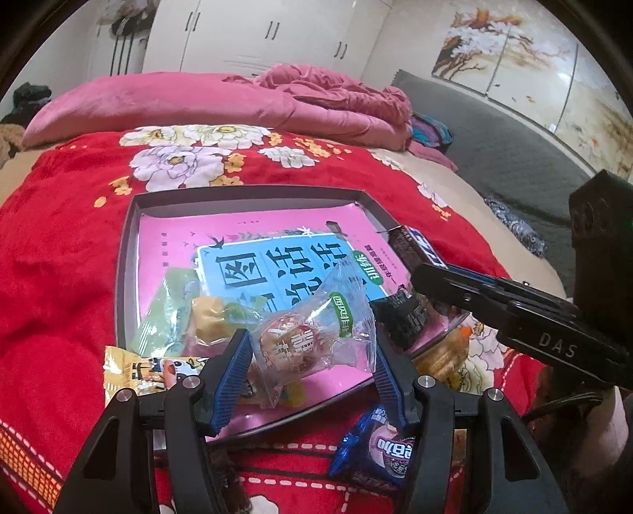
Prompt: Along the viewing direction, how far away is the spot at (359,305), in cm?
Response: 11.0 cm, roughly.

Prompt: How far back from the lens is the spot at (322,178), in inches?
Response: Roughly 14.5 in.

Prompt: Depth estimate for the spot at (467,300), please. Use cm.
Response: That's 11.2 cm.

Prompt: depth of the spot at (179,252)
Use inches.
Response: Approximately 7.8 in.

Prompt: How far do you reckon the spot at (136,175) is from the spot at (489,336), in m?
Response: Just about 0.493 m.

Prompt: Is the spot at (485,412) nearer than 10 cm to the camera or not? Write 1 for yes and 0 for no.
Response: 1

